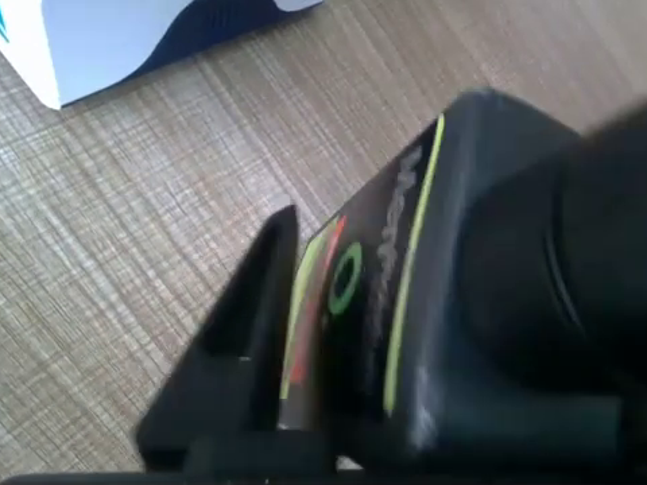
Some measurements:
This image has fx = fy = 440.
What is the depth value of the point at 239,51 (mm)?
164 mm
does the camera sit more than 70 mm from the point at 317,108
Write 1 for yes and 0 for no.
1
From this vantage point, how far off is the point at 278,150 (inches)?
6.4 in
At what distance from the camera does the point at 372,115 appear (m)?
0.177 m
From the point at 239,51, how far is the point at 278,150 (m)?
0.039 m
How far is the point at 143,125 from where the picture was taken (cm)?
14.8 cm
